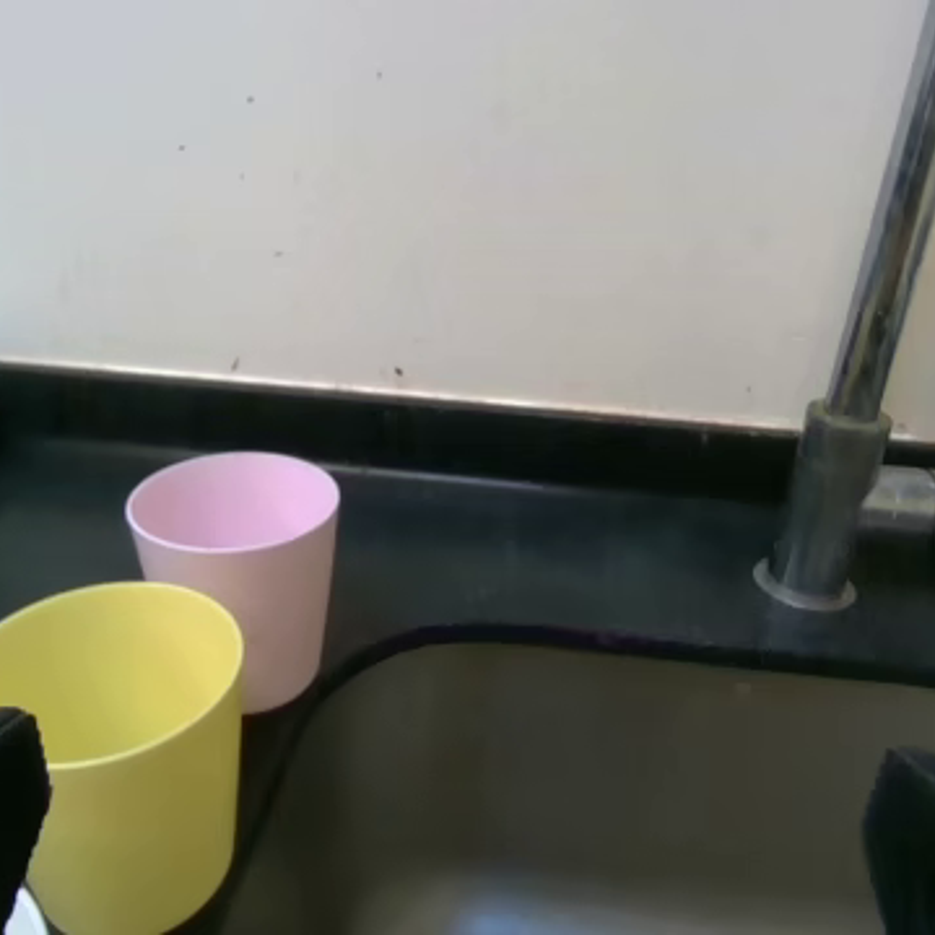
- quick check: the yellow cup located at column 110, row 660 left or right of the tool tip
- Left.
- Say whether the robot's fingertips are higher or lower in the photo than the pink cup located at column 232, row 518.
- In the photo, the robot's fingertips appear lower than the pink cup located at column 232, row 518.
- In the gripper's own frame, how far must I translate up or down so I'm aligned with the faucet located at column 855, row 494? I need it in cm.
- The gripper should go 11.1 centimeters down.
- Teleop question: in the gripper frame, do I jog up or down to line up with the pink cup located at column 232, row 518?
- It's down in the gripper's frame.
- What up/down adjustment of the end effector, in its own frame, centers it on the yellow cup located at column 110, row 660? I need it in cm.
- You'd move 9.7 centimeters down.
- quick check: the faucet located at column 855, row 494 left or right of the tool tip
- Right.
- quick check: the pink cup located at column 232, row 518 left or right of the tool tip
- Left.
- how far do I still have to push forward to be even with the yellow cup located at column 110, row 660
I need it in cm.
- Around 13.1 centimeters forward.
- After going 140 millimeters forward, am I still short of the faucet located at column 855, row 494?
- Yes
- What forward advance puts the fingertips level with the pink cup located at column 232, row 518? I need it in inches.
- Around 8.4 inches to go.
